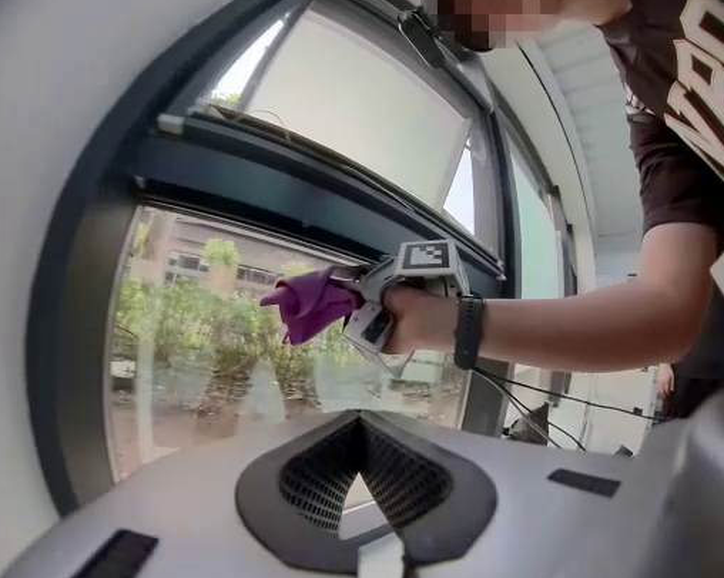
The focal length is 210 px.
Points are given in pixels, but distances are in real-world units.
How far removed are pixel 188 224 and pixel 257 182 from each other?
0.130 metres

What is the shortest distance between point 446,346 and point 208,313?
1.061 feet

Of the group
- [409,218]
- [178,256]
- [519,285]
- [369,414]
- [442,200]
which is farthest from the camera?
[442,200]

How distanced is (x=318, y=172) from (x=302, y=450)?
29.4 centimetres

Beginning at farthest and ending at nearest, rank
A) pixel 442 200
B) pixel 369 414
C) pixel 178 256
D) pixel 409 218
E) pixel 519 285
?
pixel 442 200 → pixel 519 285 → pixel 409 218 → pixel 178 256 → pixel 369 414

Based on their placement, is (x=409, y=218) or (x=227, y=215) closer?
(x=227, y=215)

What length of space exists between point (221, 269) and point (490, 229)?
2.399ft

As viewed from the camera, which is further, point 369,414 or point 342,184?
point 342,184

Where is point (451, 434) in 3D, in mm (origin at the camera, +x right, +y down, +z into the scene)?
(36, 58, 71)

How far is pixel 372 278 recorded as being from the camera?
23.1 centimetres

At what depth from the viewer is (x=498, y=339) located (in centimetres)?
16.9

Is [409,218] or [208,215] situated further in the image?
[409,218]

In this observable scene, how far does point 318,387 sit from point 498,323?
322mm

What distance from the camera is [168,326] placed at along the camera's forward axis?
247 millimetres

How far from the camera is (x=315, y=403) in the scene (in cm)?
36.3

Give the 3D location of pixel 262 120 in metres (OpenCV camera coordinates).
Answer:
(-0.125, -0.220, 0.227)

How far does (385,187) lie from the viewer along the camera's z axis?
0.329 metres

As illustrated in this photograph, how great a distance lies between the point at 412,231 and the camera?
37.2cm

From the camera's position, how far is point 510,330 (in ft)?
0.539

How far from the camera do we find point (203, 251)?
0.276 m

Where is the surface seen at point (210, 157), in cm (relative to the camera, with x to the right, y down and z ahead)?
(-17.8, -16.1, 20.6)

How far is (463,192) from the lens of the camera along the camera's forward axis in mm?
770

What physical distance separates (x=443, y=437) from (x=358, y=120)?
0.780 meters
